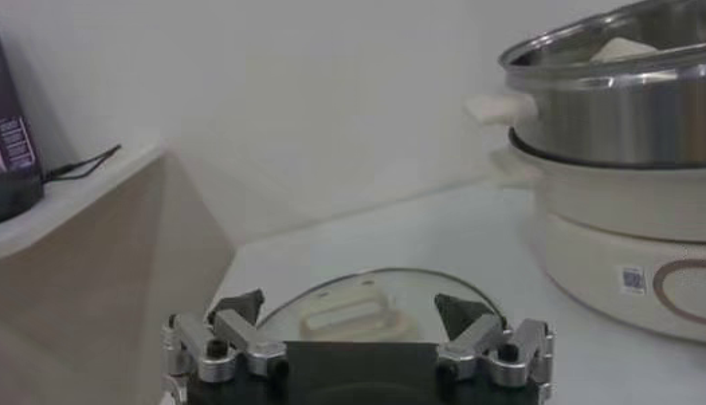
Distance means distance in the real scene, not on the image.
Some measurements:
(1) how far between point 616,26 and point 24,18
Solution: 80.5 centimetres.
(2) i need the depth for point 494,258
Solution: 50.7 centimetres.
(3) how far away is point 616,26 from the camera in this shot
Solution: 45.6 centimetres.
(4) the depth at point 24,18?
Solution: 64.5 centimetres.
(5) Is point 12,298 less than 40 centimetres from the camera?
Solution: No.
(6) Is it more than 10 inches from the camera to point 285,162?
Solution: Yes.
